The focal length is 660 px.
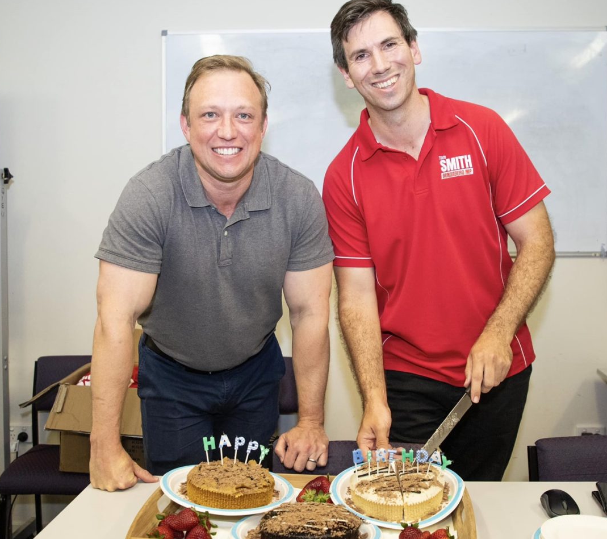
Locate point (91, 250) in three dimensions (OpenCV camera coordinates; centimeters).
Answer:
(-104, -9, 325)

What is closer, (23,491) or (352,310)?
(352,310)

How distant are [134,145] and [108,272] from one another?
176 cm

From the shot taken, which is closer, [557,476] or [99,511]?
[99,511]

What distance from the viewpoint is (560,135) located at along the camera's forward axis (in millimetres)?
3076

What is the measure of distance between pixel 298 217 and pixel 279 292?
219mm

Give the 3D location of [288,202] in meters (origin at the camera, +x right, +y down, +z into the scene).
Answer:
(-0.04, -0.18, 1.78)

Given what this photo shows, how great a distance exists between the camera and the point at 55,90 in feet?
10.5

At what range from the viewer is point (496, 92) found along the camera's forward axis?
3081 millimetres

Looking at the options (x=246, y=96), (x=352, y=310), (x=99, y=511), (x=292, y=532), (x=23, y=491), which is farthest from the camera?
(x=23, y=491)

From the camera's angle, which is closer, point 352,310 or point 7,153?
point 352,310

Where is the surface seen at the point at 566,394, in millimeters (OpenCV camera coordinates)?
(1271, 602, 3195)

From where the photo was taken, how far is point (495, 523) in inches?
53.8

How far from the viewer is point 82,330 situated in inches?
129

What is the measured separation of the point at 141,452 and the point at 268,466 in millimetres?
1108

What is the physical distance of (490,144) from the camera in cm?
194

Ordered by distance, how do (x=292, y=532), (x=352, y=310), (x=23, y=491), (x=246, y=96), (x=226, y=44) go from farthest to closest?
1. (x=226, y=44)
2. (x=23, y=491)
3. (x=352, y=310)
4. (x=246, y=96)
5. (x=292, y=532)

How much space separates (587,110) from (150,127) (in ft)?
6.78

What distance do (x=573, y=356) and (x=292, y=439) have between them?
1961mm

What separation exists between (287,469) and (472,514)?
0.57 m

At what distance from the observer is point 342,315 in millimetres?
2041

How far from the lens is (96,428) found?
5.10 ft

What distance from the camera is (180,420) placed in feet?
6.08
